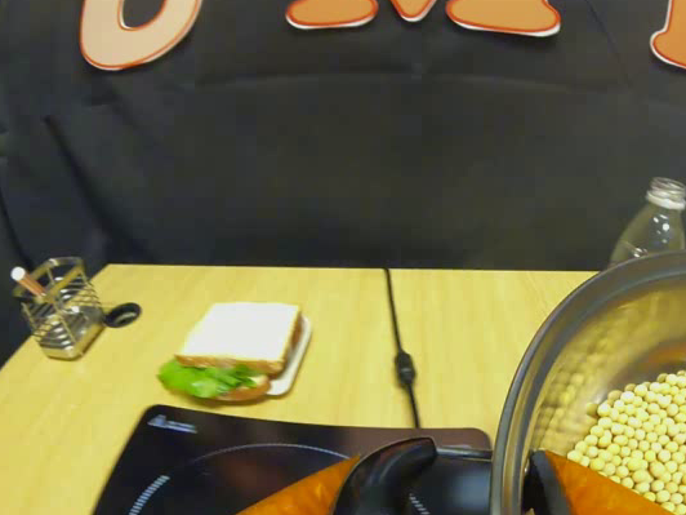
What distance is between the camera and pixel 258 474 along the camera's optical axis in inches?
9.64

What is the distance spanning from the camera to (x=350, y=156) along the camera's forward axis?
1.868ft

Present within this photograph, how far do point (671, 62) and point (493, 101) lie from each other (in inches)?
10.75

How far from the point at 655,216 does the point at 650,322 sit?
13.1 cm

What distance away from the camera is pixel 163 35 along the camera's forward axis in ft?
1.58

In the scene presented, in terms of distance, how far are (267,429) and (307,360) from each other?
11.9cm

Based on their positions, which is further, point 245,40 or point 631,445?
point 245,40

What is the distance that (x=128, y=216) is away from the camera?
0.69 metres

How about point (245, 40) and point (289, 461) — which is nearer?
point (289, 461)

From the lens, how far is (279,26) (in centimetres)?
46.5

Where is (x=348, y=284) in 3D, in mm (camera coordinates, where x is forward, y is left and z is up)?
(537, -7, -40)

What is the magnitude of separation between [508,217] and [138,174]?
606mm

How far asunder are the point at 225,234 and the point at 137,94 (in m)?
0.31

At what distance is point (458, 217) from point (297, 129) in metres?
0.28

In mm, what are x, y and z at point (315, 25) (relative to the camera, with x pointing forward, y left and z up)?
(457, 55, 337)

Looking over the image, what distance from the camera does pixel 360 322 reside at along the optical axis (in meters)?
0.46

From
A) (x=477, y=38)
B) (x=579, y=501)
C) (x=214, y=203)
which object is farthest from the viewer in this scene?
(x=214, y=203)

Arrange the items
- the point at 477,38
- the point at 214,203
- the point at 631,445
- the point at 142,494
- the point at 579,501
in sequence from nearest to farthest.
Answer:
the point at 579,501 → the point at 631,445 → the point at 142,494 → the point at 477,38 → the point at 214,203

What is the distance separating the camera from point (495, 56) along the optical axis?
1.478 ft

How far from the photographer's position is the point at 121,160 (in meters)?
0.62

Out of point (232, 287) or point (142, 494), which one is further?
point (232, 287)

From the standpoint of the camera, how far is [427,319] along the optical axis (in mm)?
453

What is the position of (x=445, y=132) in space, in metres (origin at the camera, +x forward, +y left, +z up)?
(0.529, -0.133, 0.196)
